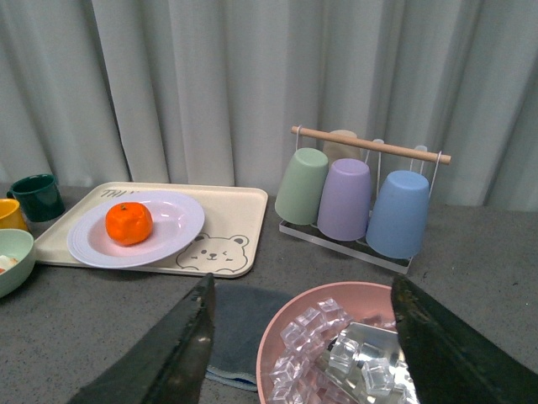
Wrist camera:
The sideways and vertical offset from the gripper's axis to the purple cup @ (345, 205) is 10 cm to the right and 17 cm down.
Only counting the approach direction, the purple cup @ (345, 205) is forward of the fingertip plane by 34 cm.
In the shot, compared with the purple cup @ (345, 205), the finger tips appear lower.
